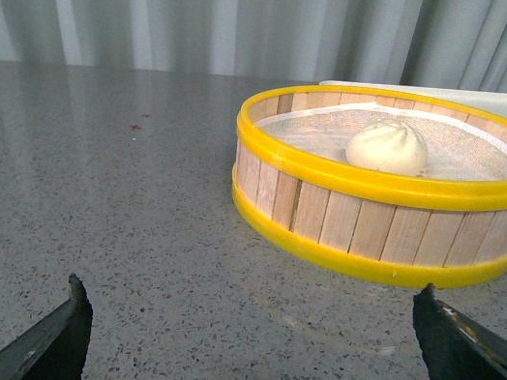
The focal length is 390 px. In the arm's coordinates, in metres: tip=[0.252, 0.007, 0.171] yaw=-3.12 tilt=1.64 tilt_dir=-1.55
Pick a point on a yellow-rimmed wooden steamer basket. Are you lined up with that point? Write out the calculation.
Yellow-rimmed wooden steamer basket: at (360, 220)
Going straight down, the gripper lands: below the image
Error right in the image ≈ 0.072 m
Error up in the image ≈ 0.111 m
Image right, in the arm's axes = (cos(yaw), sin(yaw)) = (cos(-3.12), sin(-3.12)) = (-1.000, -0.022)
Image up, in the arm's axes = (-sin(yaw), cos(yaw)) = (0.022, -1.000)
Move = error right × image right + error up × image up = 0.072 × (-1.000, -0.022) + 0.111 × (0.022, -1.000) = (-0.070, -0.113) m
Target = tip + move = (0.252, 0.007) + (-0.070, -0.113) = (0.182, -0.106) m
Distance to move = √((-0.070)² + (-0.113)²) = 0.133 m
Lined up (within 0.02 m)? 0.133 ≥ 0.02, so no
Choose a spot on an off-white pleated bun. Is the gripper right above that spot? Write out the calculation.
Off-white pleated bun: at (388, 147)
Going straight down, the gripper lands: below the image
Error right in the image ≈ 0.115 m
Error up in the image ≈ 0.189 m
Image right, in the arm's axes = (cos(yaw), sin(yaw)) = (cos(-3.12), sin(-3.12)) = (-1.000, -0.022)
Image up, in the arm's axes = (-sin(yaw), cos(yaw)) = (0.022, -1.000)
Move = error right × image right + error up × image up = 0.115 × (-1.000, -0.022) + 0.189 × (0.022, -1.000) = (-0.111, -0.192) m
Target = tip + move = (0.252, 0.007) + (-0.111, -0.192) = (0.141, -0.185) m
Distance to move = √((-0.111)² + (-0.192)²) = 0.222 m
Lined up (within 0.02 m)? 0.222 ≥ 0.02, so no
